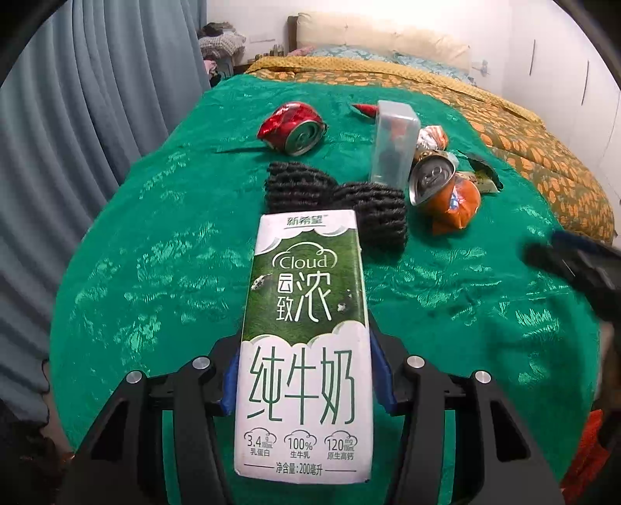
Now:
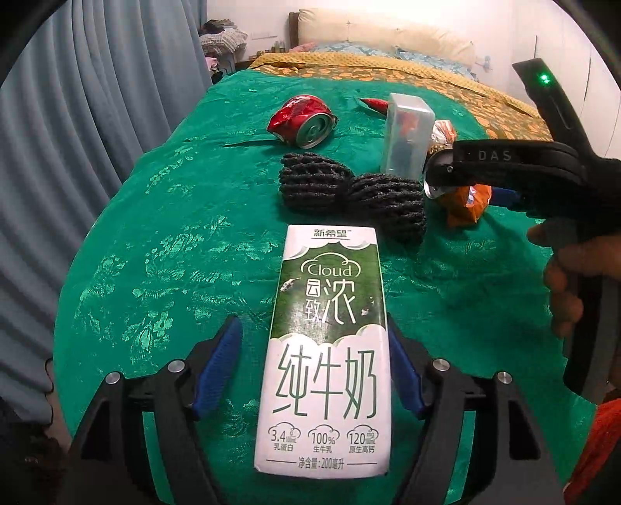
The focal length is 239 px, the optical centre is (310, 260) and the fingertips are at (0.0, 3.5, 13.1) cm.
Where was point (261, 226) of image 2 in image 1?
[246, 234]
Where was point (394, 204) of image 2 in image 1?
[375, 213]
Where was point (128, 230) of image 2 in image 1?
[122, 234]
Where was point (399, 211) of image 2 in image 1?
[380, 220]
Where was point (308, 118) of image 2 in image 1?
[297, 125]
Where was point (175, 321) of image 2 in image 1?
[163, 324]
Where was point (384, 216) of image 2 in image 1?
[365, 225]
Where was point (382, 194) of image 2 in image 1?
[362, 202]
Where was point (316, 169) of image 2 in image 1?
[300, 178]
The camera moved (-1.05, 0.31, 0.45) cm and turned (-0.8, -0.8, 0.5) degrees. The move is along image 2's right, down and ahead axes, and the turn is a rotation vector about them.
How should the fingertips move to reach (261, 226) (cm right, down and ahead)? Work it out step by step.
Match in image 1: (246, 234)
Lens distortion: too large to triangulate
Estimated depth ≈ 18.8 cm
Right of the camera = (x - centre x) * depth / focal length = (261 - 310) * 18.8 / 239 = -3.9 cm
Down from the camera = (y - centre y) * depth / focal length = (226 - 260) * 18.8 / 239 = -2.7 cm
Offset = (right, down, depth) - fingertips = (-3.9, -2.7, 18.8) - (0.0, 3.5, 13.1) = (-3.9, -6.2, 5.7) cm
Between the fingers? no
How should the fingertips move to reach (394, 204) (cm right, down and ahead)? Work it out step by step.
Match in image 1: (375, 213)
Lens distortion: too large to triangulate
Estimated depth ≈ 14.9 cm
Right of the camera ≈ 5.7 cm
Down from the camera ≈ -3.7 cm
Offset = (right, down, depth) - fingertips = (5.7, -3.7, 14.9) - (0.0, 3.5, 13.1) = (5.7, -7.2, 1.8) cm
Between the fingers? no
